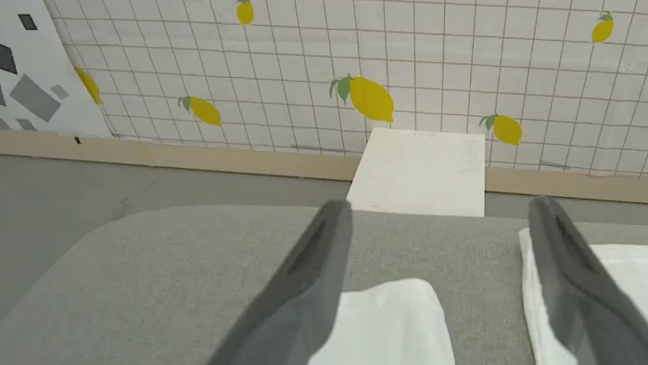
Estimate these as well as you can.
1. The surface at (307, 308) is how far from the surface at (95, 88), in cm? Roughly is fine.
Around 106 cm, point to point.
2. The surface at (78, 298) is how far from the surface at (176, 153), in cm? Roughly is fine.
Around 74 cm, point to point.
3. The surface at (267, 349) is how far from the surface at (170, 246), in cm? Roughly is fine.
Around 34 cm, point to point.
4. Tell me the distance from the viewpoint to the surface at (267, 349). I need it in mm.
Somewhere near 82 mm.
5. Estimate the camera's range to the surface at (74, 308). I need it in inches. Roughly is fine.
Its depth is about 14 in.
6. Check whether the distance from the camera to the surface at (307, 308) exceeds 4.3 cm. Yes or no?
yes
